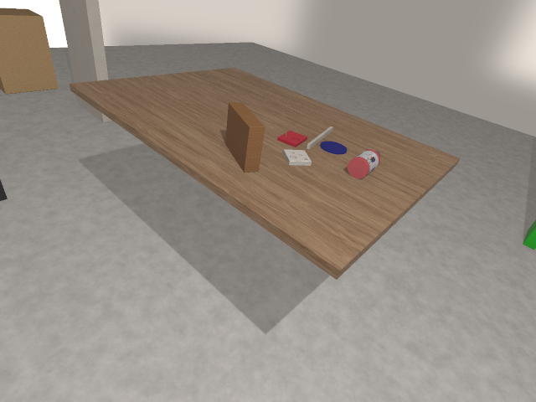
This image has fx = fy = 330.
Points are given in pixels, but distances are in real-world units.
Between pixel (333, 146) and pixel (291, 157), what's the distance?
20.8cm
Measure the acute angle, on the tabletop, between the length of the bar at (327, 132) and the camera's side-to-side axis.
60 degrees
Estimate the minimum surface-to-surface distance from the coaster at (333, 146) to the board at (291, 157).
8.9cm
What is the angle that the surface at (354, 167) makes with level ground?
90 degrees
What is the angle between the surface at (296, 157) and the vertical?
88 degrees
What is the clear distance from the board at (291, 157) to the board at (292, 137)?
4.5cm
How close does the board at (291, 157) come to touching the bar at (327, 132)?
4.6cm
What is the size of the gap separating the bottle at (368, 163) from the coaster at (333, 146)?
7.2cm
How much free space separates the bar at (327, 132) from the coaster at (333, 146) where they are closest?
1.2cm
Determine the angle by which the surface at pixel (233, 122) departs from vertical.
0 degrees
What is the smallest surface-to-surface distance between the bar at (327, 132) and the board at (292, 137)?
2.7cm
